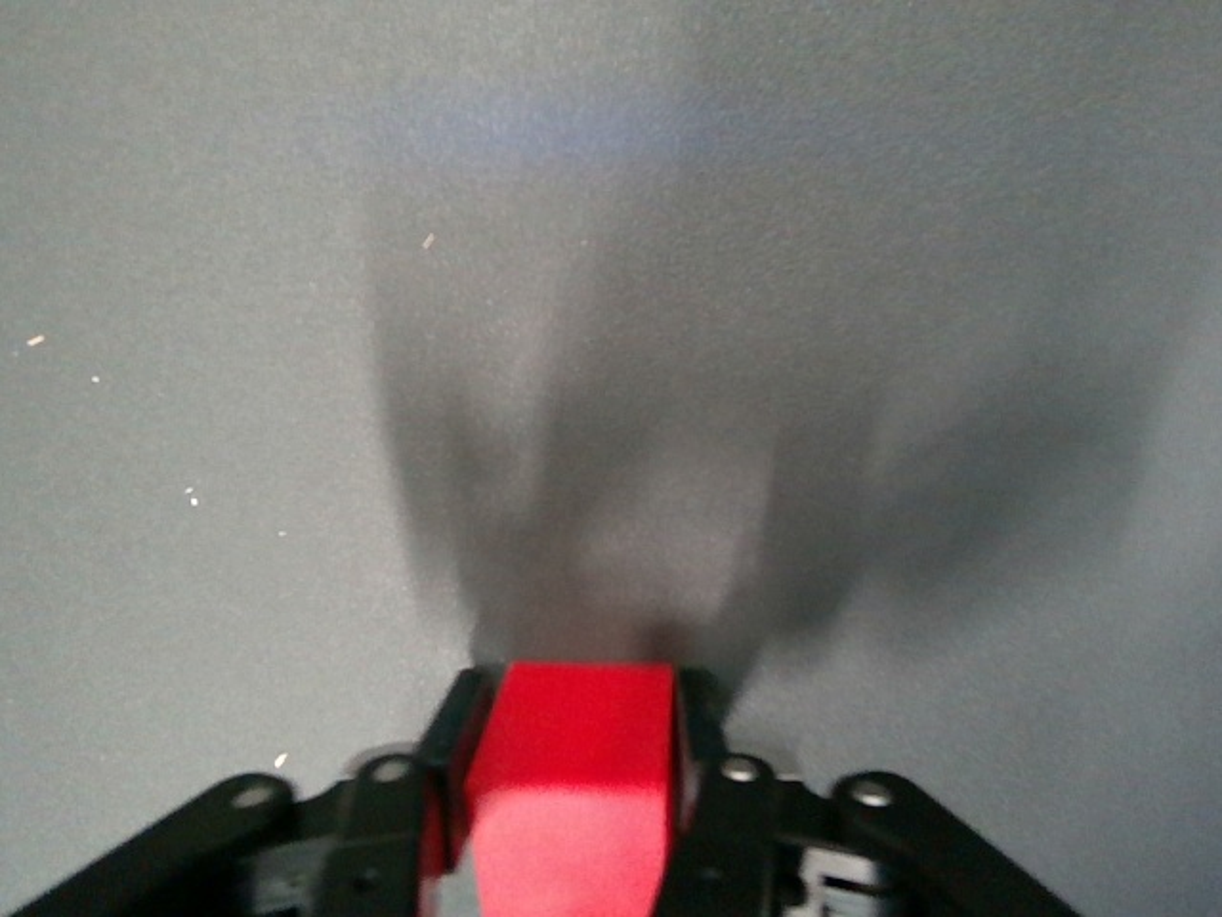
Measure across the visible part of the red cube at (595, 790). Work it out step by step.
Real size: about 3.6 cm
Opposite edges: (462, 787), (676, 793)
Apparent size = sqrt((676 - 462)^2 + (793 - 787)^2) = 214 px
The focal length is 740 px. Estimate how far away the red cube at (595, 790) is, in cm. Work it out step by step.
Depth = focal length * real size / apparent size = 740 * 3.6 / 214 = 12.4 cm
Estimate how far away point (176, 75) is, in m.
0.123
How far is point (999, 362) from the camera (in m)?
0.127
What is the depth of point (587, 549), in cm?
14.6
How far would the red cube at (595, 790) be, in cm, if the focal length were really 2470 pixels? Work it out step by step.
Depth = focal length * real size / apparent size = 2470 * 3.6 / 214 = 41.6 cm
